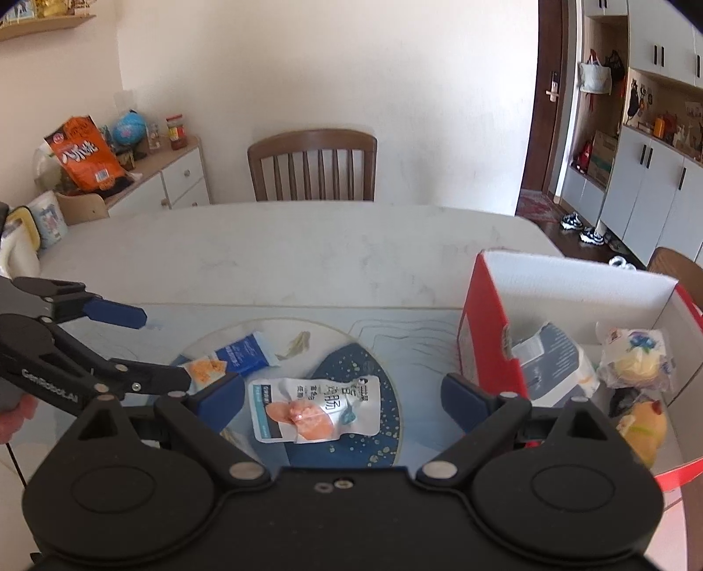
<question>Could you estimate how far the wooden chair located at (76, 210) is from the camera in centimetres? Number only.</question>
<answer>63.0</answer>
